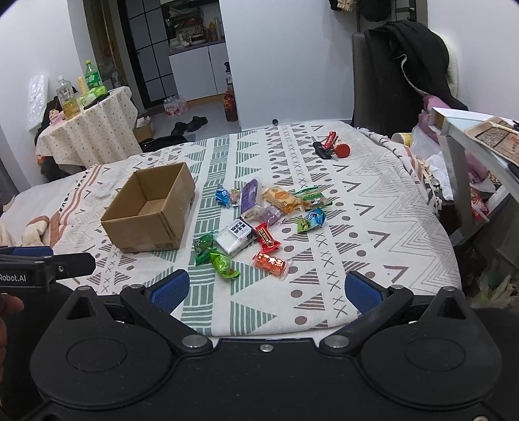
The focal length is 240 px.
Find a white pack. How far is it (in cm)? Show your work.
Location: (234, 236)
Endpoints: (221, 248), (250, 225)
Size in the image = sqrt((250 - 221)^2 + (248 - 225)^2) = 37 px
Actual size: about 7.1 cm
Depth = focal length * actual size / size in the image = 240 * 7.1 / 37 = 46.1 cm
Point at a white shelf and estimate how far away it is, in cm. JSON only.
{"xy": [467, 136], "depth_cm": 26.1}
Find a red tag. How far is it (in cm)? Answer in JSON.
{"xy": [331, 139], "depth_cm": 71.1}
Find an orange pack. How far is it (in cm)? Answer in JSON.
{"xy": [270, 264], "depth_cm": 40.6}
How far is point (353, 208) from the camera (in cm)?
49.6
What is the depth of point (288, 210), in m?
0.498
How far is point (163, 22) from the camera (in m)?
2.338
